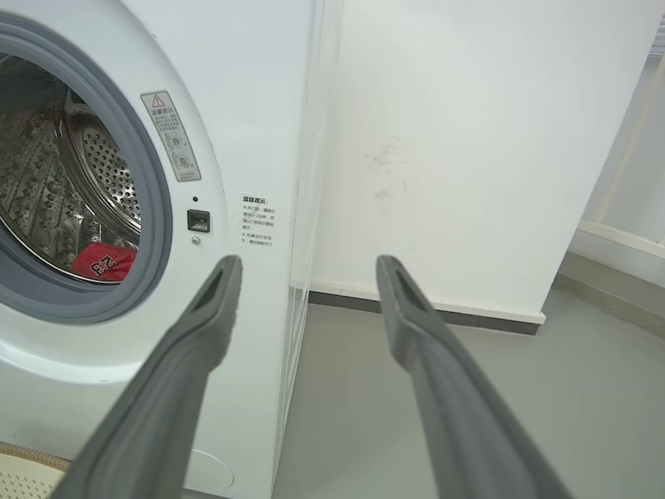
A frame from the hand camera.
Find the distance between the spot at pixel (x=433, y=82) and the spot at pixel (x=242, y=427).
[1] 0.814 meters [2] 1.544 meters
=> 1
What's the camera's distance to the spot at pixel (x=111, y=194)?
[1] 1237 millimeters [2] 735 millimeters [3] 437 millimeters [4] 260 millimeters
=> 2
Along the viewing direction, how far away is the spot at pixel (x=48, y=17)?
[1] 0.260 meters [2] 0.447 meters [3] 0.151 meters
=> 1
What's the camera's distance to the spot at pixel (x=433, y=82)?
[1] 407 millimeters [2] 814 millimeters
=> 2
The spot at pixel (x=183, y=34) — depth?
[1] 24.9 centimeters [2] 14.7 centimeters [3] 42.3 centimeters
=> 1
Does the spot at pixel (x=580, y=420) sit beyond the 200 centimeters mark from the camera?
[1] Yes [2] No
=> 2
